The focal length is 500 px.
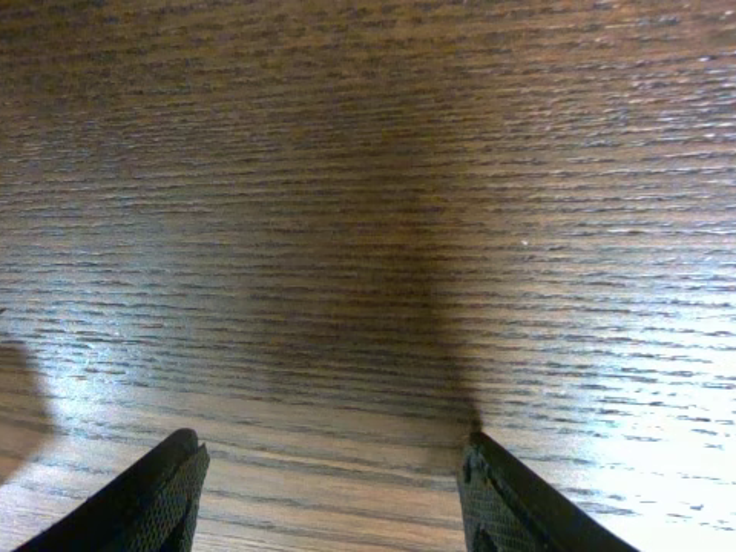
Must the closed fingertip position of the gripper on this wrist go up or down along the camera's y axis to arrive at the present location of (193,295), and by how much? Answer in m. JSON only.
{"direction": "up", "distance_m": 0.031}

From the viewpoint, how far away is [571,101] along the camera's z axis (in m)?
0.075

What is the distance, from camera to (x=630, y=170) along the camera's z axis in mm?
77

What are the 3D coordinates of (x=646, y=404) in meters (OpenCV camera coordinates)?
(0.048, 0.022, 0.089)

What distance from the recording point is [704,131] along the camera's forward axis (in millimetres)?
73

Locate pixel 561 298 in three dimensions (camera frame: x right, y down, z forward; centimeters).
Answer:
(3.2, 0.4, 8.5)

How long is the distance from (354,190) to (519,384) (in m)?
0.045

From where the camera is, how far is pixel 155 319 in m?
0.100

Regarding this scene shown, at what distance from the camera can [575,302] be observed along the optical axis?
8.5 cm

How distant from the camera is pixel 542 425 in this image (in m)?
0.094

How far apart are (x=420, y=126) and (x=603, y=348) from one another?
1.90 inches

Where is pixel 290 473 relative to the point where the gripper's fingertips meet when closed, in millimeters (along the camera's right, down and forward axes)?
(-9, 9, 14)

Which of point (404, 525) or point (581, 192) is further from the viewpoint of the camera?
point (404, 525)

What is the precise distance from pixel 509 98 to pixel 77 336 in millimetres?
99

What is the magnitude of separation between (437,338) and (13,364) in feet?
0.328

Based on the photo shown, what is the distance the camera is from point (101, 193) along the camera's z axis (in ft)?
0.301

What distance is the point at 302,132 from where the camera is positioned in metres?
0.082

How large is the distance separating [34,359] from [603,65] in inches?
5.01

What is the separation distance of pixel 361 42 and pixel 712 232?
0.197ft

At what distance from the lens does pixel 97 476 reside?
120 mm

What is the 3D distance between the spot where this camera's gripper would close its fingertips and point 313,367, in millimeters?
17

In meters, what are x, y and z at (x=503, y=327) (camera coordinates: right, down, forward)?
(0.023, 0.009, 0.089)

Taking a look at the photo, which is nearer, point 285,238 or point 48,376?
point 285,238

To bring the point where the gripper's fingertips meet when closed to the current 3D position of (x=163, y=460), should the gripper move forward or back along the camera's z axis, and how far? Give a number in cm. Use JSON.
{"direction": "back", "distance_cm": 1.9}

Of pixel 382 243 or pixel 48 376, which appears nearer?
pixel 382 243
